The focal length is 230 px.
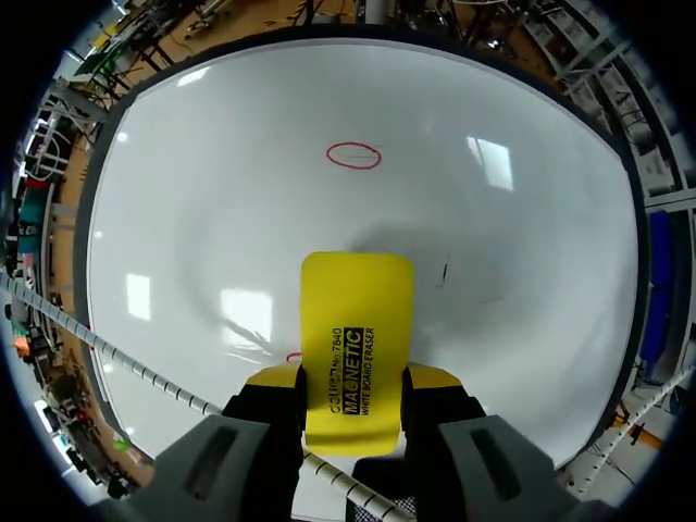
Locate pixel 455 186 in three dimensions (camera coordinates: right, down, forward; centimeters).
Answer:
(7.6, -6.0, 15.4)

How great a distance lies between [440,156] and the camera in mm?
154

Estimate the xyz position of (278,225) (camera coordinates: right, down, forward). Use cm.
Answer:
(-5.3, -2.9, 15.4)

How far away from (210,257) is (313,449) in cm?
15.1

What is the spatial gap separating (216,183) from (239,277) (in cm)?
8.1

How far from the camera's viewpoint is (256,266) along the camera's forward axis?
0.507ft

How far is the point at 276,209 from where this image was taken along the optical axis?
0.154m

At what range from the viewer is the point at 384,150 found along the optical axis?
0.154 m

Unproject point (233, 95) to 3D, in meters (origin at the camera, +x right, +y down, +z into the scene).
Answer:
(-0.118, -0.168, 0.155)

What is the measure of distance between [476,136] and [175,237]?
275mm

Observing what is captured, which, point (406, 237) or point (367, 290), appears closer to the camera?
point (367, 290)

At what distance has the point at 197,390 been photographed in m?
0.154

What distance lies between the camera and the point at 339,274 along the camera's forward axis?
0.092 metres

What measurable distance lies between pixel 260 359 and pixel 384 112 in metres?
0.217

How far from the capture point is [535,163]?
152 millimetres

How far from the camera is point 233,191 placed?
0.155 metres

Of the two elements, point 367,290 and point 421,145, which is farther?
point 421,145

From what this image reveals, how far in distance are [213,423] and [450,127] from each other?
0.230m

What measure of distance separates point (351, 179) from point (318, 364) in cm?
12.2

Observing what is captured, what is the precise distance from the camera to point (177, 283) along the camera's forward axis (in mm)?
155
